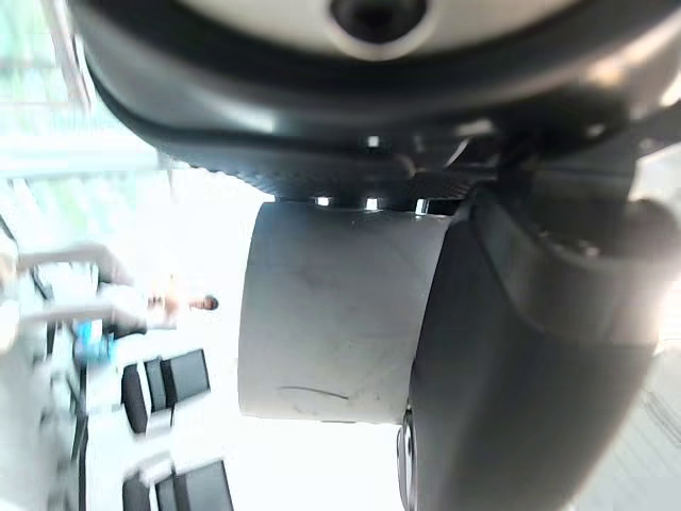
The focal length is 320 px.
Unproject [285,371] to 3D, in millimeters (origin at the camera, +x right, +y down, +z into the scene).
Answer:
(-16, 24, 76)

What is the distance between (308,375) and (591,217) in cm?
6.3

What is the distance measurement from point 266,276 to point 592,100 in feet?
0.219

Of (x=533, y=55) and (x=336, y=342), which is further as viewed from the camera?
(x=336, y=342)

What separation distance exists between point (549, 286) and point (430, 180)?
0.028 metres

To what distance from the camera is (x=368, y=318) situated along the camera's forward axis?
0.242 ft

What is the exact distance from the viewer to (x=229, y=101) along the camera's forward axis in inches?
1.76

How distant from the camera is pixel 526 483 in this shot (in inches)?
2.18

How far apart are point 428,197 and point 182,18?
5.5 centimetres

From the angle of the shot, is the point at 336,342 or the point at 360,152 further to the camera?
the point at 336,342

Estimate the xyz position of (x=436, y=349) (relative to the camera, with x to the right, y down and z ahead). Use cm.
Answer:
(1.7, 1.6, 6.4)

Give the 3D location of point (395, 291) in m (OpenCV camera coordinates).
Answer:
(0.010, 0.005, 0.075)

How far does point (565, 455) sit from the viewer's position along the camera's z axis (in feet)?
0.169

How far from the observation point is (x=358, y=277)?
76 mm

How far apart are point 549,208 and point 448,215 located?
0.141 feet

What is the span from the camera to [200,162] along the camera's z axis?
0.192 ft

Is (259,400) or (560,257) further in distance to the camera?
(259,400)

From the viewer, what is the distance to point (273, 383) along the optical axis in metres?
0.077

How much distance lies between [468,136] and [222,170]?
4.5cm

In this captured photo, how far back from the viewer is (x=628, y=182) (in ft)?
0.149

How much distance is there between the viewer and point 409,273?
0.076 metres
